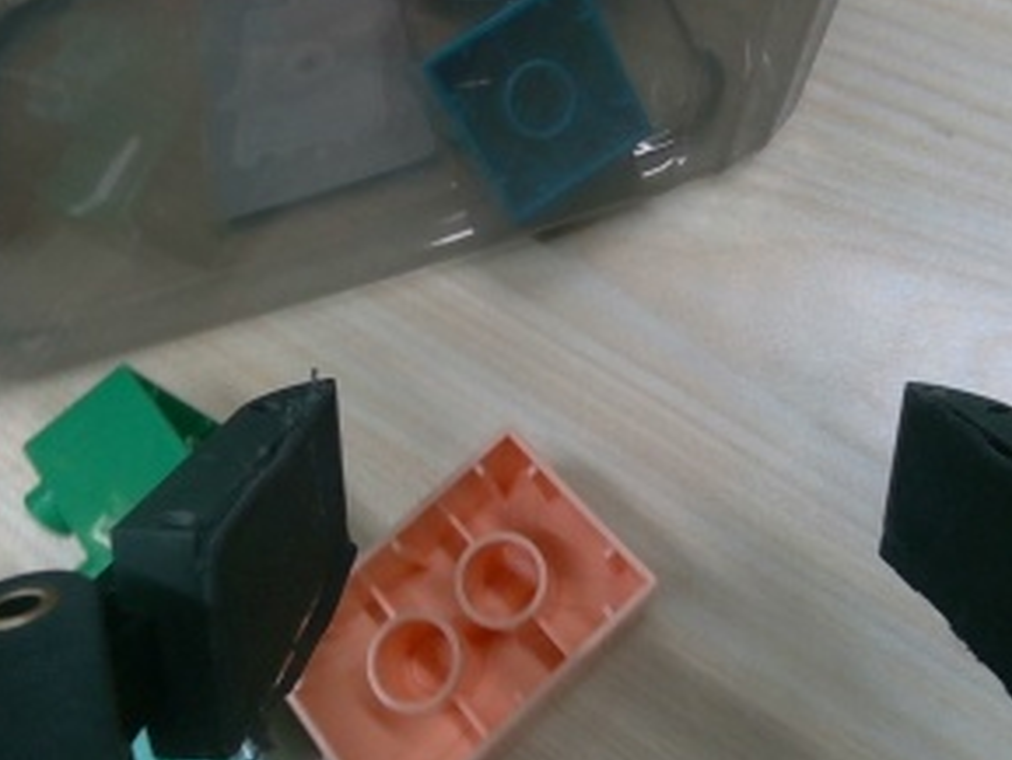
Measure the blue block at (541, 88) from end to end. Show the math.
True size ≈ 3.1 cm
Endpoints: (498, 15), (592, 172)
Apparent size = √((592 − 498)² + (172 − 15)²) = 183 px
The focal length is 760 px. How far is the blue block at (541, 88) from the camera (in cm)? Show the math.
Depth = focal length × true size ÷ apparent size = 760 × 3.1 ÷ 183 = 12.9 cm
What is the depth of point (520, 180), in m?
0.139
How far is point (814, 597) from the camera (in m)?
0.122
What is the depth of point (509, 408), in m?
0.141
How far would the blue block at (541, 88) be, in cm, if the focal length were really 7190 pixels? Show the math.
Depth = focal length × true size ÷ apparent size = 7190 × 3.1 ÷ 183 = 121.8 cm
